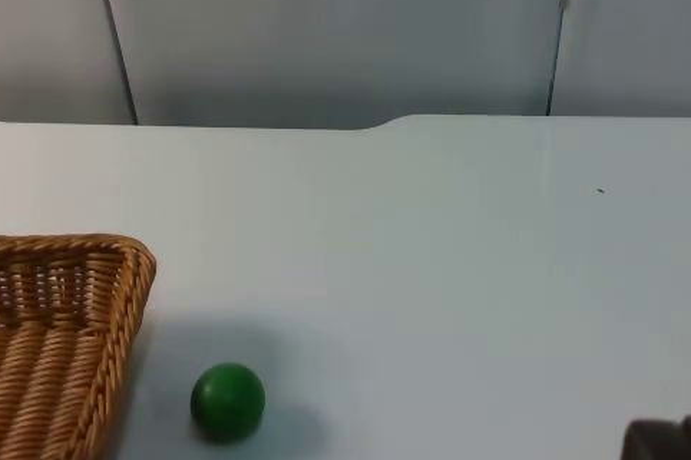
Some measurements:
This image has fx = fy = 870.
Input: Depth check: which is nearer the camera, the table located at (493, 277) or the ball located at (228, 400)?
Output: The ball
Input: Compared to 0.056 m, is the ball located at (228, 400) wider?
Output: No
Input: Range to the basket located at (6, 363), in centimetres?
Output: About 55.2 cm
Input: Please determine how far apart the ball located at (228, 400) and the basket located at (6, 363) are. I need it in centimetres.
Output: About 15.6 cm
